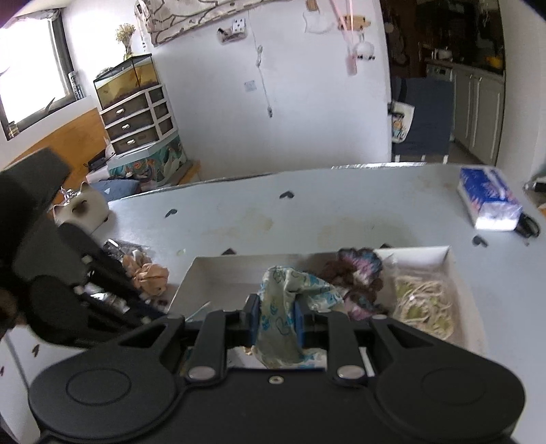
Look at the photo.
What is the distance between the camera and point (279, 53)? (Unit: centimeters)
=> The depth is 97.9 cm.
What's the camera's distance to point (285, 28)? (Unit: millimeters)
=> I'd estimate 886 mm.
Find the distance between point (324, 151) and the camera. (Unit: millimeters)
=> 1309 mm from the camera.
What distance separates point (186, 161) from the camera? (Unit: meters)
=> The camera is 1.403 m from point (186, 161).
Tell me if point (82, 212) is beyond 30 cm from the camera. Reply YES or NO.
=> YES
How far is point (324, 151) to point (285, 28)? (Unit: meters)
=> They're about 0.694 m apart.
